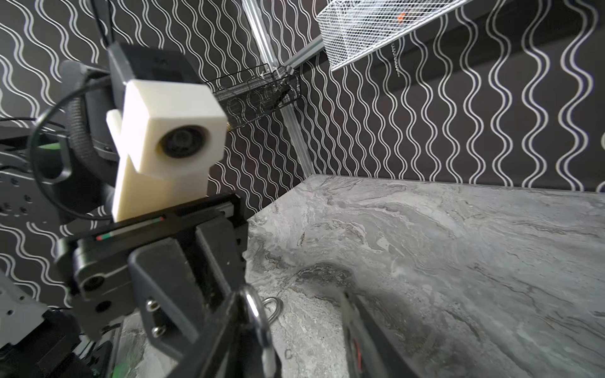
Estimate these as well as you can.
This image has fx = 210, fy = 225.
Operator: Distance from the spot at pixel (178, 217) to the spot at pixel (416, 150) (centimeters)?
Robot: 58.3 cm
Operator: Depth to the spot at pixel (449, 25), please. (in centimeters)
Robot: 40.0 cm
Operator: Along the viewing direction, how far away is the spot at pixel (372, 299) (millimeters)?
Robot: 308 mm
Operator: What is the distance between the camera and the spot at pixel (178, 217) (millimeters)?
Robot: 126 mm
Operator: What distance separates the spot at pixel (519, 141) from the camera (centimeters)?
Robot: 38.9 cm
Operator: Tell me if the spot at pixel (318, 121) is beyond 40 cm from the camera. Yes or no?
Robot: yes
